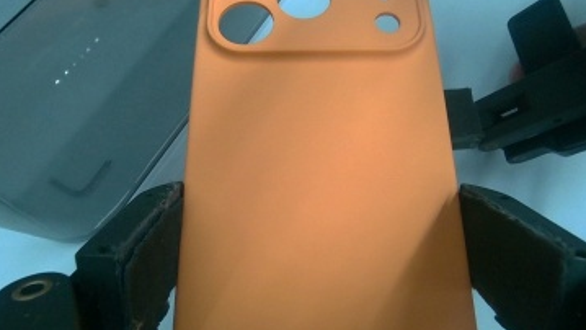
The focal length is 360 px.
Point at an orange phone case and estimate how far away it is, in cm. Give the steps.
Location: (324, 291)
Endpoints: (186, 181), (456, 181)
Apparent size = 456 - 186 = 270 px
Actual size ≈ 7.0 cm
Depth = focal length * actual size / apparent size = 360 * 7.0 / 270 = 9.3 cm
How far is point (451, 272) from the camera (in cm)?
8.7
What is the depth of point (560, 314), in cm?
6.4
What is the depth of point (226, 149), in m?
0.09
